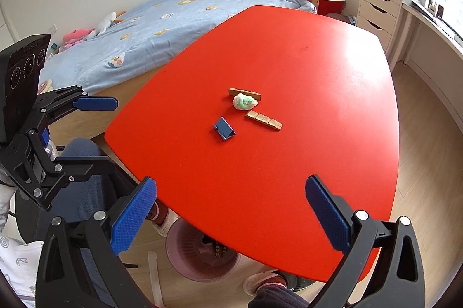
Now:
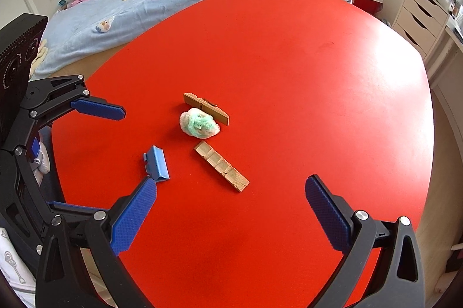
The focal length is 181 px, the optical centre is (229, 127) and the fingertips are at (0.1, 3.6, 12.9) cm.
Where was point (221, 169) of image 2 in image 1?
[265, 121]
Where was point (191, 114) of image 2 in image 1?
[240, 96]
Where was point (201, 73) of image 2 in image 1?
[232, 77]
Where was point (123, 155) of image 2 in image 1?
[196, 131]
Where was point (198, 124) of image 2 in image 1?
[245, 101]
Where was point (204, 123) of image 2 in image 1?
[248, 100]
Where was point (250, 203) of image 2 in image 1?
[286, 135]
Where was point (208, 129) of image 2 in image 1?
[251, 102]
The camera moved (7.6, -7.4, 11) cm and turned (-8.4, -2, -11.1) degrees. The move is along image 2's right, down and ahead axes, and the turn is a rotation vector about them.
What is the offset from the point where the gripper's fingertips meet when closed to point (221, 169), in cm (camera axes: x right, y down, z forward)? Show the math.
Same point in image 1: (265, 121)
Lens distortion: small
Corrected for the turn = (265, 121) rotated by (8.4, 2, 11.1) degrees = (275, 102)
Disparity in y = 102 - 169 = -67 px
Pixels from centre = 102 - 127 = -25 px
Depth = (focal length · move down - pixels from centre · move ahead) / disparity = (181 · (-7.4) - (-25) · 11) / (-67) = (-1339.4 - (-275)) / (-67) = -1064.4 / (-67) = 15.9 cm
Right of the camera = (x - centre x) · depth / focal length = (221 - 229) · 15.9 / 181 = -0.7 cm
Down from the camera = (y - centre y) · depth / focal length = (169 - 127) · 15.9 / 181 = 3.7 cm
Offset = (right, down, depth) - fingertips = (-0.7, 3.7, 15.9) - (0.1, 3.6, 12.9) = (-0.8, 0.1, 3.0) cm
Would closing now pinch that exact spot? no
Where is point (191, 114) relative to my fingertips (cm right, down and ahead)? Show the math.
Same point in image 1: (240, 96)
Lens distortion: small
Corrected for the turn = (240, 96) rotated by (8.4, 2, 11.1) degrees = (255, 71)
Disparity in x = 255 - 191 = 64 px
Pixels from centre = 255 - 229 = 26 px
Depth = (focal length · move right - pixels from centre · move ahead) / disparity = (181 · 7.6 - 26 · 11) / 64 = (1375.6 - 286) / 64 = 1089.6 / 64 = 17.0 cm
Right of the camera = (x - centre x) · depth / focal length = (191 - 229) · 17.0 / 181 = -3.6 cm
Down from the camera = (y - centre y) · depth / focal length = (114 - 127) · 17.0 / 181 = -1.2 cm
Offset = (right, down, depth) - fingertips = (-3.6, -1.2, 17.0) - (0.1, 3.6, 12.9) = (-3.7, -4.8, 4.1) cm
Would closing now pinch that exact spot? no
